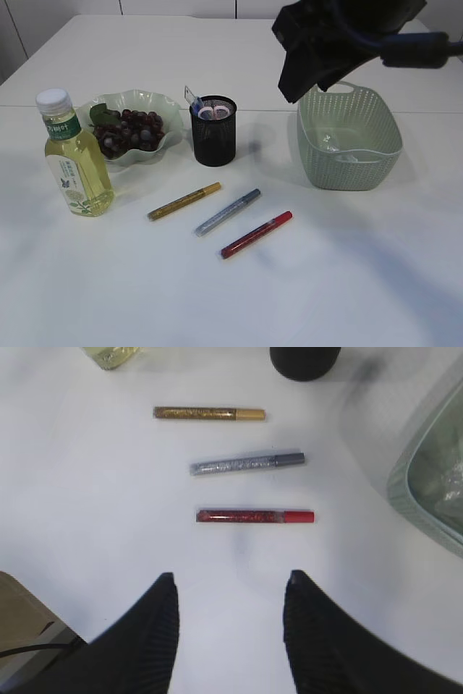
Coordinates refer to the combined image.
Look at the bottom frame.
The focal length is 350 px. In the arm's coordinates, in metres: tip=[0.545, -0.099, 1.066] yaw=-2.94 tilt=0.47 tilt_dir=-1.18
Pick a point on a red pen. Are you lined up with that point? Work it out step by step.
Red pen: pixel (255, 517)
Going straight down, the gripper lands at: (249, 537)
Error right in the image ≈ 0.007 m
Error up in the image ≈ 0.023 m
Image right, in the arm's axes = (cos(yaw), sin(yaw)) = (cos(-2.94), sin(-2.94)) = (-0.980, -0.200)
Image up, in the arm's axes = (-sin(yaw), cos(yaw)) = (0.200, -0.980)
Move = error right × image right + error up × image up = 0.007 × (-0.980, -0.200) + 0.023 × (0.200, -0.980) = (-0.002, -0.024) m
New position = tip + move = (0.545, -0.099) + (-0.002, -0.024) = (0.543, -0.123) m
Distance to move = √((-0.002)² + (-0.024)²) = 0.024 m
Lined up (within 0.02 m)? 0.024 ≥ 0.02, so no
